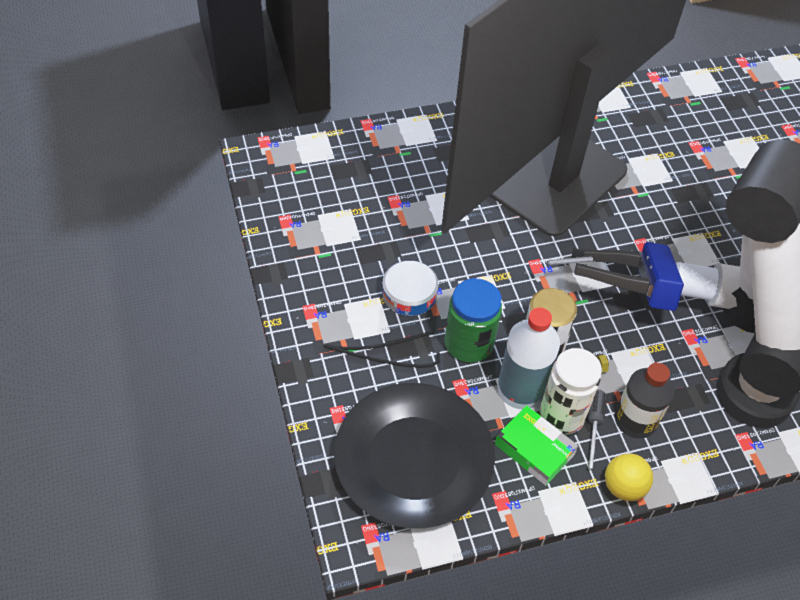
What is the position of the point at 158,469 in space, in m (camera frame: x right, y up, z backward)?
(-0.531, -0.373, -2.204)

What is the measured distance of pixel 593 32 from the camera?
145.1cm

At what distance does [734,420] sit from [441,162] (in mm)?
640

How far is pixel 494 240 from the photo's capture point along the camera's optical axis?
5.320ft

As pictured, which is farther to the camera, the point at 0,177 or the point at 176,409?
the point at 0,177

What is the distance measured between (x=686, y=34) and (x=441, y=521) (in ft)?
7.525

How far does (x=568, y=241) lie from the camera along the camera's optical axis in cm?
162.7

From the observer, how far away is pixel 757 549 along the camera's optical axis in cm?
215.3

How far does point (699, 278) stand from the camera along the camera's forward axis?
146.4cm

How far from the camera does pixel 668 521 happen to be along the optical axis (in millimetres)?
2182

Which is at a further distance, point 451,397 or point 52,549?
point 52,549

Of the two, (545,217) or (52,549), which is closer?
(545,217)

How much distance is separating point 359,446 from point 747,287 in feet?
1.937

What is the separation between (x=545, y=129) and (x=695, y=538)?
108.2 cm

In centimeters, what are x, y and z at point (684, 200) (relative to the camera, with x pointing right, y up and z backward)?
(47.9, 16.8, -168.9)

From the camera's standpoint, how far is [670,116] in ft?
5.923

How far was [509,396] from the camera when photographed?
1426mm
